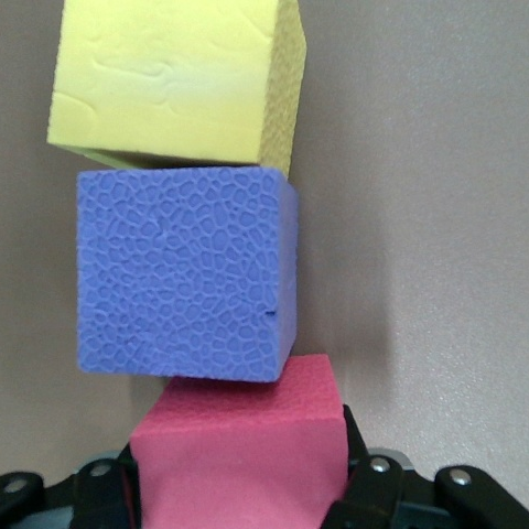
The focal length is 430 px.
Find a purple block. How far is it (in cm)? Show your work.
Position in the image: (187, 250)
Endpoints: (187, 169), (187, 376)
Size in the image = 376 - 169 = 207 px
Physical size ≈ 5.5 cm
Depth = focal length * physical size / size in the image = 430 * 5.5 / 207 = 11.4 cm
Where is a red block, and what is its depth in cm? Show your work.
Position in the image: (231, 454)
Endpoints: (139, 468), (345, 436)
Size in the image = sqrt((345 - 139)^2 + (468 - 436)^2) = 208 px
Physical size ≈ 5.7 cm
Depth = focal length * physical size / size in the image = 430 * 5.7 / 208 = 11.8 cm
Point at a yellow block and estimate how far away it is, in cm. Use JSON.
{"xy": [169, 83], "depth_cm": 11.4}
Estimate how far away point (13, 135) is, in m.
0.187
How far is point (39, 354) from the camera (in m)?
0.188
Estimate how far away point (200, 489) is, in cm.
11.5
